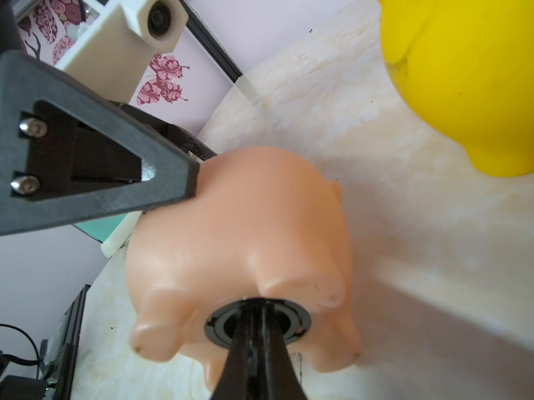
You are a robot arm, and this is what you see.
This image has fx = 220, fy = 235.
Question: how much to nudge the hand left or right for the black round belly plug at column 299, row 322
Answer: right by 1.6 cm

